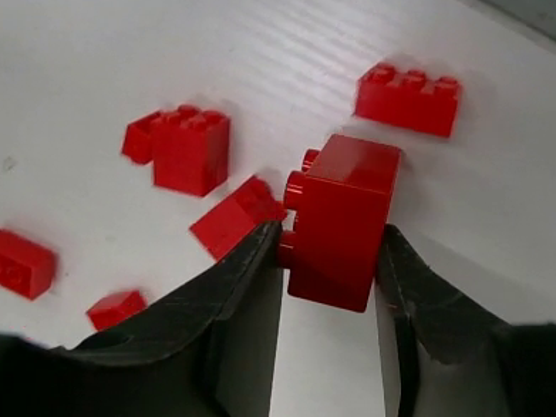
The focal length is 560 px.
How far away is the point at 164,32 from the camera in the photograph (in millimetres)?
157

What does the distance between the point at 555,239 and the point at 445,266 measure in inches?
1.21

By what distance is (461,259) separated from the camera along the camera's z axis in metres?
0.152

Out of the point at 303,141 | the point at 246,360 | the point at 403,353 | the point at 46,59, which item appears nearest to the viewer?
the point at 403,353

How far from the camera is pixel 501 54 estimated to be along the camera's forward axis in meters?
0.126

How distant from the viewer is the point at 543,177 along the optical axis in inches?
5.27

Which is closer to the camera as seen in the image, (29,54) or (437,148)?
(437,148)

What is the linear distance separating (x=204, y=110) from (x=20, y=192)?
8.1 cm

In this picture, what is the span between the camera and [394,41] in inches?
5.29

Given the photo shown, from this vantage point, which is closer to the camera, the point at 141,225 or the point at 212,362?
the point at 212,362

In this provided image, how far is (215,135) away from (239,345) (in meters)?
0.076

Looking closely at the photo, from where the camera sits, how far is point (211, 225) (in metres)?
0.164

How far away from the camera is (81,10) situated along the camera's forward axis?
0.536 feet

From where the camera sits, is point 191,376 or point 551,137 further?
point 551,137

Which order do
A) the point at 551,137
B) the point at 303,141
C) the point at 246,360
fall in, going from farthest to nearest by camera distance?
the point at 303,141
the point at 551,137
the point at 246,360

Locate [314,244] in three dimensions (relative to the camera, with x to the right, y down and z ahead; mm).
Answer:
(8, 8, 123)

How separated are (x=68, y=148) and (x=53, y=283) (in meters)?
0.056

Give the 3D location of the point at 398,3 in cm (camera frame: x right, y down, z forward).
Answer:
(2.9, -5.0, 13.0)

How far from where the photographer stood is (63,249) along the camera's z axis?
0.676 feet

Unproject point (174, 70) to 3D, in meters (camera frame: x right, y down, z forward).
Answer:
(-0.029, -0.039, 0.161)

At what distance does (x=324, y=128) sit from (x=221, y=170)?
0.033 m

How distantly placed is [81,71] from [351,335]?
0.377 ft

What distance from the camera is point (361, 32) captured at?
13.6 cm
